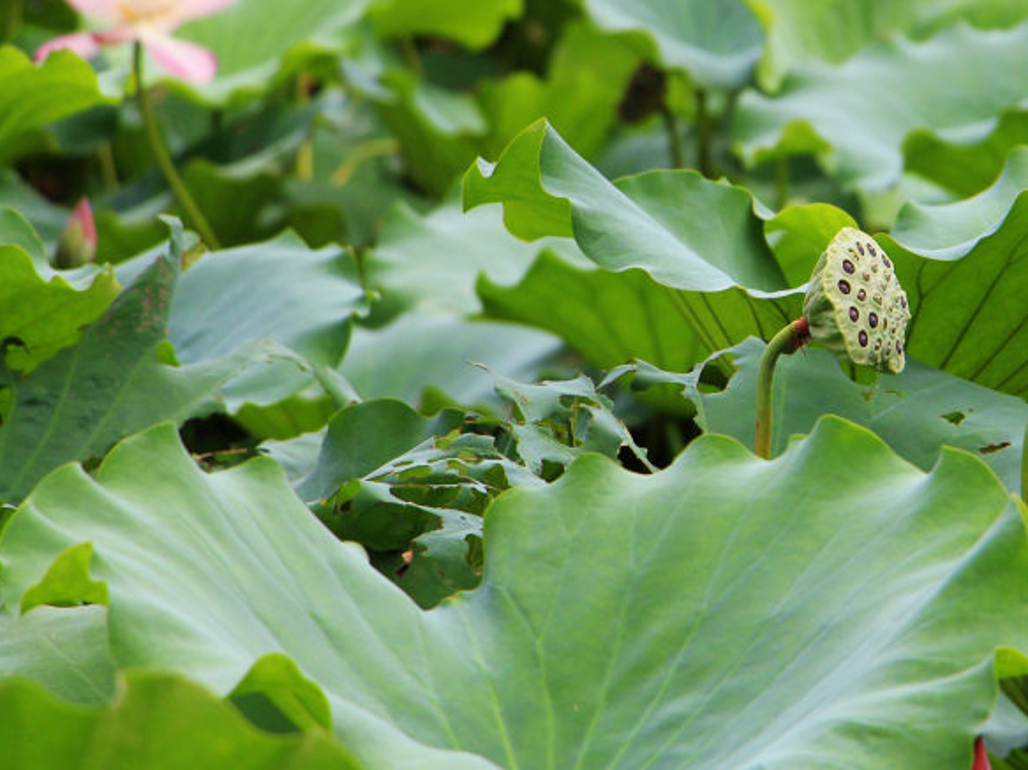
Operator: Please compute the straight-line distance between the green lotus leaf at (937, 425) and the point at (401, 365). Report lengths in centimeters. Roughly is fine. Spell it out.
Robot: Sixty-one centimetres
Operator: Quick one: depth of the lotus seed pod at (857, 302) in centimeters? Roughly is fine. Spell it out.
Robot: One hundred thirty-five centimetres
Operator: Can you tell me which is farther away, the green lotus leaf at (937, 425) or the green stalk at (166, 154)?
Robot: The green stalk
